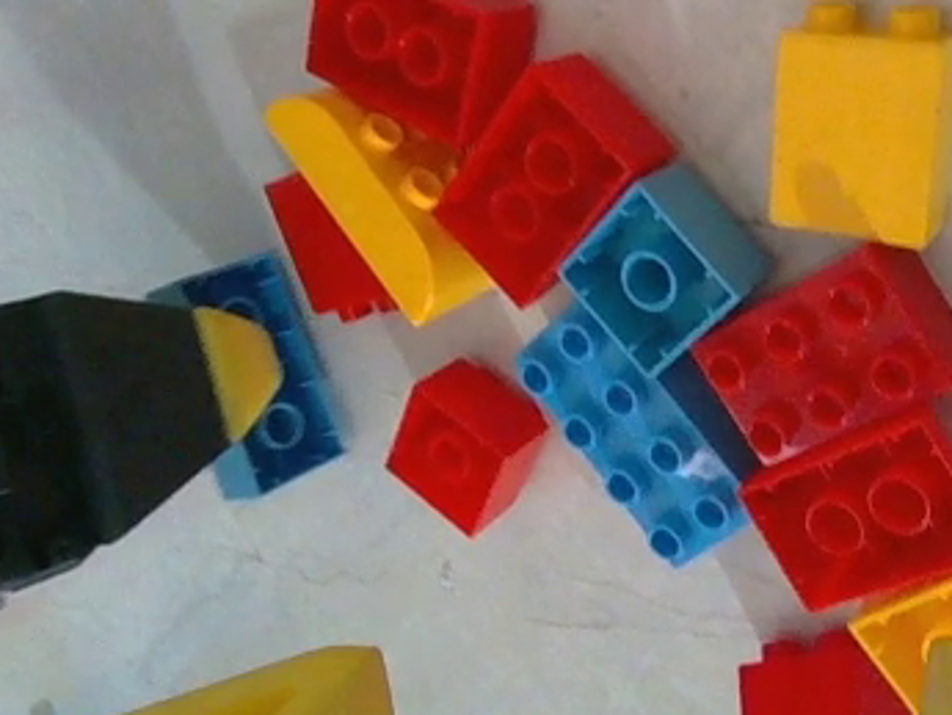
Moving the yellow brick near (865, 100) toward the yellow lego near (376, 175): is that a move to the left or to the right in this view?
Left
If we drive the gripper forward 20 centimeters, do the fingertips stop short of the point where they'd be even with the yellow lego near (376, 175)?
No
